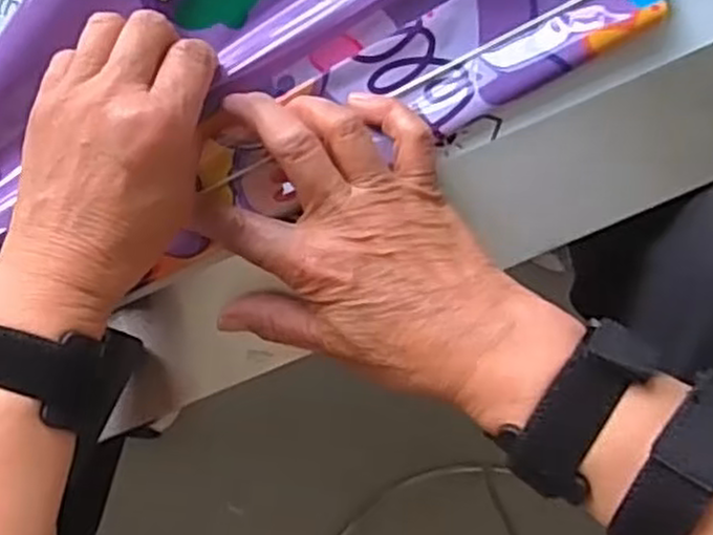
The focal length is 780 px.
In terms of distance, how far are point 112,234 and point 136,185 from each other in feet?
0.071

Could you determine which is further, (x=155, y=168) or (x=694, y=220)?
(x=694, y=220)

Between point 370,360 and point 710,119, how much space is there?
401 millimetres

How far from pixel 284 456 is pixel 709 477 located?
2.124 ft

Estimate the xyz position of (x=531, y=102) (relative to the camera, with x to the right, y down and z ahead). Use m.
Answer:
(0.077, -0.076, 0.365)

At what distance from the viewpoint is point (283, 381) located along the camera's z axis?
2.855ft

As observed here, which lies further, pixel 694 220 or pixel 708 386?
pixel 694 220

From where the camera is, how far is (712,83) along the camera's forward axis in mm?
601

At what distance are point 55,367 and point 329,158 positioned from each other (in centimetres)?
14.2

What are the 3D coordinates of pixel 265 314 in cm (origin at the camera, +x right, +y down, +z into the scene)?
(-4.3, 2.1, 35.5)

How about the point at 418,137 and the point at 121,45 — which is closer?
the point at 121,45

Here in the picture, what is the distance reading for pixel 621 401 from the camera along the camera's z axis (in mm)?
298

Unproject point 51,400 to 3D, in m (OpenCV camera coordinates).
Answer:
(-0.114, 0.050, 0.280)

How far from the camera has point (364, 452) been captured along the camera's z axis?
871 millimetres

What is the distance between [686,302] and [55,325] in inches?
10.34

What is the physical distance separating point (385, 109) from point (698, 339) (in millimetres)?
161

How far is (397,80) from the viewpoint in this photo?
363mm

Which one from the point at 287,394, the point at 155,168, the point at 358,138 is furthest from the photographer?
the point at 287,394

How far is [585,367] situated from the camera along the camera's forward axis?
30.2 centimetres

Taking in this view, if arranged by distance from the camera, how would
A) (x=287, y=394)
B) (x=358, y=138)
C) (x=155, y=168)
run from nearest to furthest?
(x=155, y=168) → (x=358, y=138) → (x=287, y=394)

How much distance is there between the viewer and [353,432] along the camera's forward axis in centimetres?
87.3

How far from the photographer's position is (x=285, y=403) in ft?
2.856

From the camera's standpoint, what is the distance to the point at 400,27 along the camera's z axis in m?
0.361
